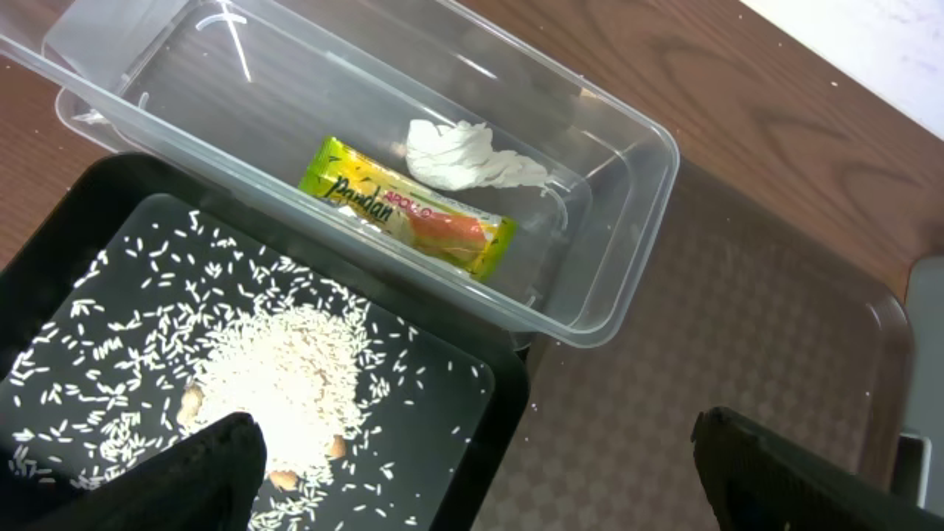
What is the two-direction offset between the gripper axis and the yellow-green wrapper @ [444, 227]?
Left: 2.0 centimeters and down: 4.2 centimeters.
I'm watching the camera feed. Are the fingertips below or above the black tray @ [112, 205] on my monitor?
Below.
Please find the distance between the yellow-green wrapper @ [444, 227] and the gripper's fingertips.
22.4 centimeters.
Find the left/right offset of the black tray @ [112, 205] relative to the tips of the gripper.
Left: 20.9 centimeters.
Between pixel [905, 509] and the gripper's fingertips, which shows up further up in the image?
The gripper's fingertips.
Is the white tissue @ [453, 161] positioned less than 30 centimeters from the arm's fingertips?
Yes.
